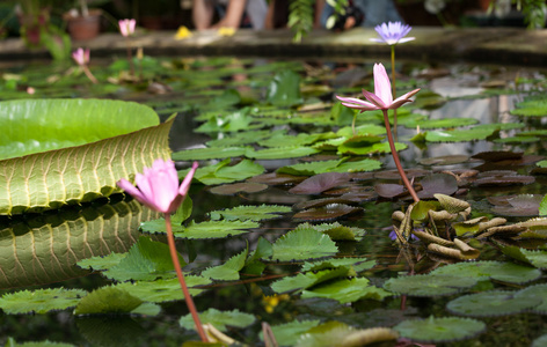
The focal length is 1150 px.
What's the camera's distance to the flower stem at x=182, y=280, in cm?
From where the picture was taken, the flower stem at x=182, y=280 is about 166.3 cm away.
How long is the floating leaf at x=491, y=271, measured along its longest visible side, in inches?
The overall length of the floating leaf at x=491, y=271 works out to 7.2 in.
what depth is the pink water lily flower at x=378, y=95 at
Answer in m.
The distance between the lens and the pink water lily flower at x=378, y=95 is 2.042 m.
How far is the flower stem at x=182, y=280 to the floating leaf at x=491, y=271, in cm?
The distance of the flower stem at x=182, y=280 from the floating leaf at x=491, y=271 is about 56.8 cm.
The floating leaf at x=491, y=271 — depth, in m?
The distance between the lens and the floating leaf at x=491, y=271 is 1.933 m.
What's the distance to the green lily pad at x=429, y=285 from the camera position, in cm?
The green lily pad at x=429, y=285 has a depth from the camera of 189.1 cm.
